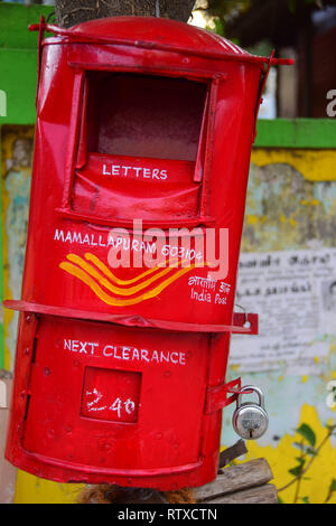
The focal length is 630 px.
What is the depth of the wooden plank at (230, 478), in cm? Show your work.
Opposite edges: (194, 493), (276, 491)
Actual span ≈ 28.2 cm
Span in the image = sqrt((276 - 194)^2 + (493 - 491)^2) = 82 px
Depth = focal length * actual span / span in the image = 630 * 28.2 / 82 = 216.7 cm
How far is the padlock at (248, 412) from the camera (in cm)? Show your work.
Opposite edges: (250, 385), (250, 440)
Actual span ≈ 17.7 cm
Span in the image = 440 - 385 = 55 px
Depth = focal length * actual span / span in the image = 630 * 17.7 / 55 = 202.7 cm
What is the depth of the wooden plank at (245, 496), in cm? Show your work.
Opposite edges: (205, 500), (278, 500)
Actual span ≈ 24.7 cm
Span in the image = 278 - 205 = 73 px
Depth = focal length * actual span / span in the image = 630 * 24.7 / 73 = 213.2 cm
